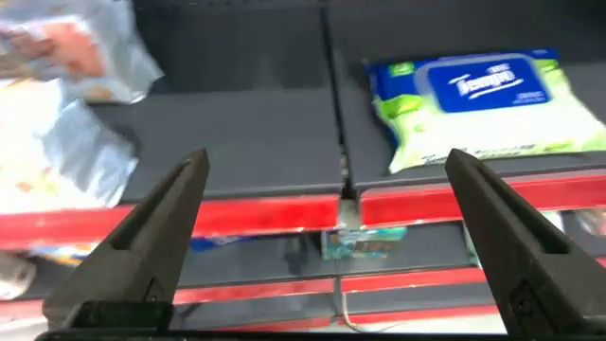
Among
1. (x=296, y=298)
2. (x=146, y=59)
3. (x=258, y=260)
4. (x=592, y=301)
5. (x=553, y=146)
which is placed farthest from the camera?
(x=296, y=298)

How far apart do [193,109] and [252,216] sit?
14.4 centimetres

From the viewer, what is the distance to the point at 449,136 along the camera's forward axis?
26.7cm

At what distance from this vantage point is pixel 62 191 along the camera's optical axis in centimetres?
23.3

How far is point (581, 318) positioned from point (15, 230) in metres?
0.403

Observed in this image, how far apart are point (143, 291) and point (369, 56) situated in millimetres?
370

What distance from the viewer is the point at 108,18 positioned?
0.944 feet

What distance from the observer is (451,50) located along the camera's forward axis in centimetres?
38.0

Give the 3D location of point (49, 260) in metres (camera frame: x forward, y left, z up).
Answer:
(0.680, 0.559, -0.201)

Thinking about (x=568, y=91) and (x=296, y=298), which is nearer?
(x=568, y=91)

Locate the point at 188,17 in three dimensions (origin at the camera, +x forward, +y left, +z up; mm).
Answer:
(432, 159, 214)

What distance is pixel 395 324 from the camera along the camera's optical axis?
960mm

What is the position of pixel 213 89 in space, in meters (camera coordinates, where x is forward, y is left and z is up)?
(0.360, 0.103, 0.094)

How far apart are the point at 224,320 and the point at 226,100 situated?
2.685 feet

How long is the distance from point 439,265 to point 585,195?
380 mm

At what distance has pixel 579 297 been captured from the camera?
63mm

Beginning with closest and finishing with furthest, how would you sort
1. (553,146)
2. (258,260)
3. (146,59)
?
(553,146) < (146,59) < (258,260)

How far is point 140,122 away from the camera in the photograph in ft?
1.110

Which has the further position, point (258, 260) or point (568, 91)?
point (258, 260)

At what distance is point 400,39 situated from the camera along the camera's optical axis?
0.392 m

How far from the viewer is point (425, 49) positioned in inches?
15.03

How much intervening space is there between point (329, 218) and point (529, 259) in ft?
0.737
